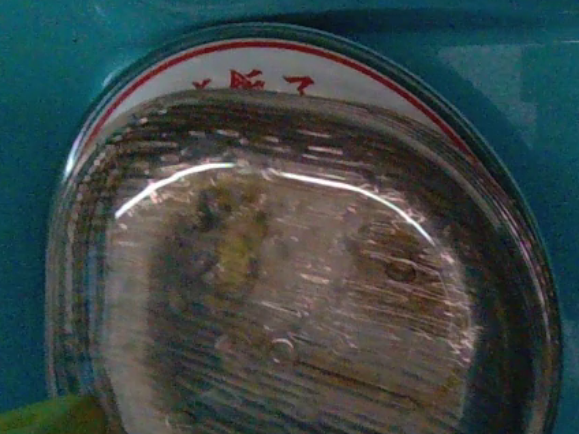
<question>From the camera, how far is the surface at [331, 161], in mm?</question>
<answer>130</answer>
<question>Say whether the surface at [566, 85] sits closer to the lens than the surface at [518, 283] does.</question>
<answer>No</answer>
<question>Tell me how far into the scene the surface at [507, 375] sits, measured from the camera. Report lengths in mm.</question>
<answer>120</answer>
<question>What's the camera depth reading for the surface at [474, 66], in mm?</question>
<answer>153</answer>
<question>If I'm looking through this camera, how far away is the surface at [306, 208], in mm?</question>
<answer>135</answer>
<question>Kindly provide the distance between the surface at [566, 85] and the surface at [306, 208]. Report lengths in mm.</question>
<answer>82</answer>
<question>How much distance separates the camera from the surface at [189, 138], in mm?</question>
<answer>148</answer>
